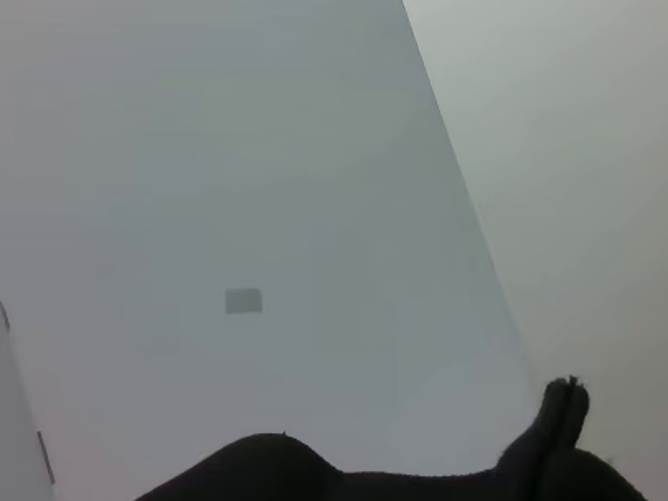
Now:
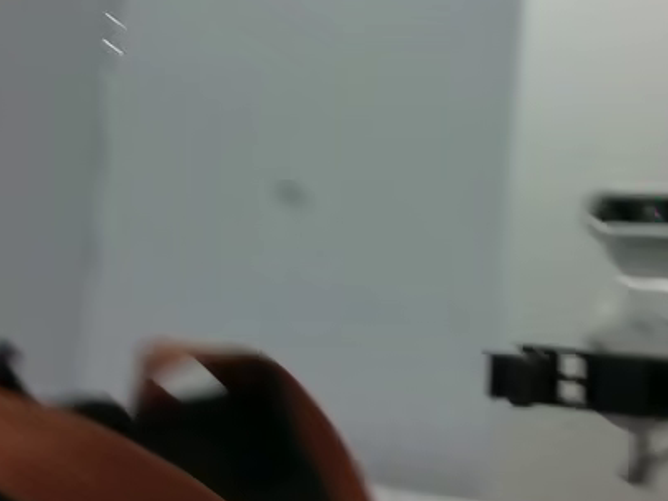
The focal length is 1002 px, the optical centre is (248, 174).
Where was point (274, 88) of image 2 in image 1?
[179, 192]
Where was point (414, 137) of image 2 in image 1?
[351, 187]
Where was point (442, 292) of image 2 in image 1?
[449, 342]
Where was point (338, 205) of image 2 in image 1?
[300, 291]
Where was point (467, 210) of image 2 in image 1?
[438, 242]
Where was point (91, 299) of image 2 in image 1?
out of view
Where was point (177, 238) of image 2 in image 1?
[136, 399]
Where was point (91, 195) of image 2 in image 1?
[20, 391]
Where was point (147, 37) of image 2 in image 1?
[16, 190]
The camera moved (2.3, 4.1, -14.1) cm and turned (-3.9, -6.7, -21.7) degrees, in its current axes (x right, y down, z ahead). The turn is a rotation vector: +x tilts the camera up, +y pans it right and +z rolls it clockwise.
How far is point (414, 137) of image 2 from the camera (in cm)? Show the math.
In image 1: (351, 187)
Lens distortion: small
Corrected for the turn = (351, 187) rotated by (3.9, 6.7, 21.7) degrees = (469, 180)
Shift in x = 469 - 414 = 55 px
Pixels from centre = 469 - 248 = 221 px
Depth = (focal length * move right - pixels from centre * move ahead) / shift = (1002 * 2.3 - 221 * (-14.1)) / 55 = (2304.6 - (-3116.1)) / 55 = 5420.7 / 55 = 98.6 cm
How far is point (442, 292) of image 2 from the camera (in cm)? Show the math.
In image 1: (449, 342)
Lens distortion: small
Corrected for the turn = (449, 342) rotated by (3.9, 6.7, 21.7) degrees = (503, 363)
Shift in y = 363 - 292 = 71 px
Pixels from centre = 363 - 174 = 189 px
Depth = (focal length * move down - pixels from centre * move ahead) / shift = (1002 * 4.1 - 189 * (-14.1)) / 71 = (4108.2 - (-2664.9)) / 71 = 6773.1 / 71 = 95.4 cm
